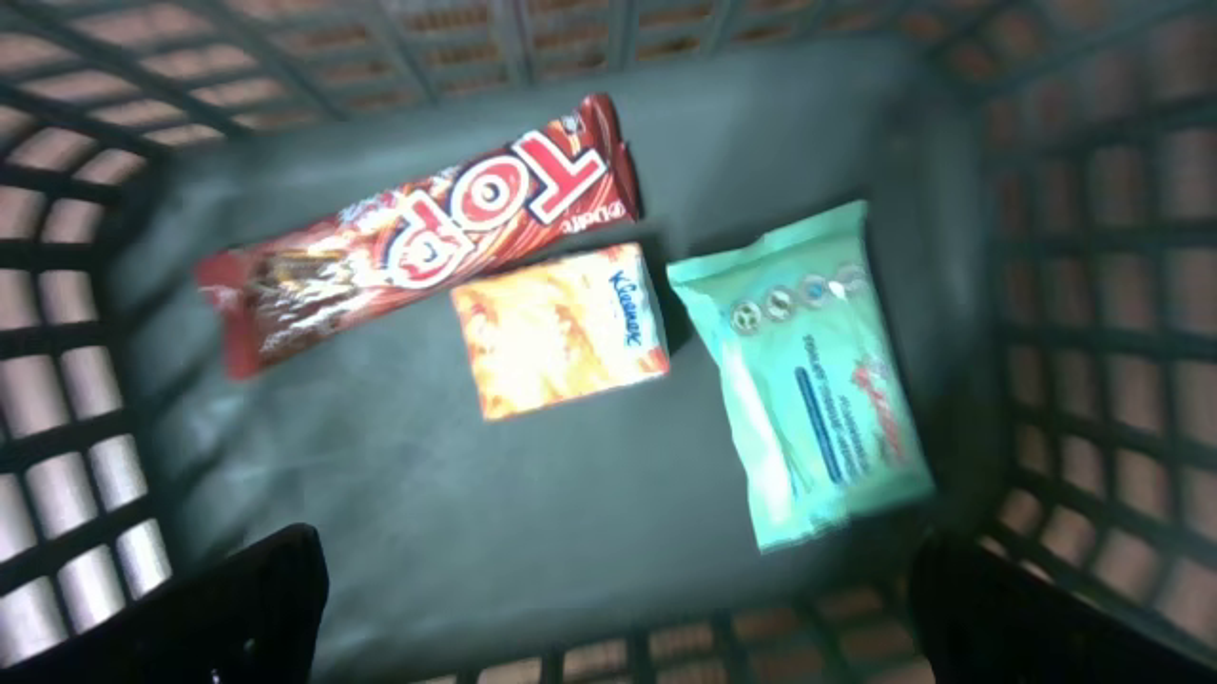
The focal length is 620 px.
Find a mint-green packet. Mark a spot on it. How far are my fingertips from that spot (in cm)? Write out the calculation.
Where the fingertips would meet: at (606, 562), depth ≈ 9.5 cm
Mint-green packet: at (774, 295), depth ≈ 24.4 cm
Ahead = object depth − fingertip depth = 24.4 − 9.5 = 14.9 cm
Right of the fingertips ≈ 6.5 cm
Down from the fingertips ≈ -5.3 cm
Straight-line distance = √(ahead² + right² + down²) = √(14.9² + 6.5² + (-5.3)²) = 17.1 cm
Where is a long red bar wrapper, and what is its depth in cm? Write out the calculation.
Location: (293, 287)
Opposite edges: (220, 316), (625, 152)
Size in the image = √((625 − 220)² + (316 − 152)²) = 437 px
Real size ≈ 17.2 cm
Distance = focal length × real size / size in the image = 620 × 17.2 / 437 = 24.4 cm
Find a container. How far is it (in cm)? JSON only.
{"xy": [539, 534], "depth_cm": 26.6}
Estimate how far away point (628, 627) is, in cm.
26.4
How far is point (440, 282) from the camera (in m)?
0.24
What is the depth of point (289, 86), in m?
0.20
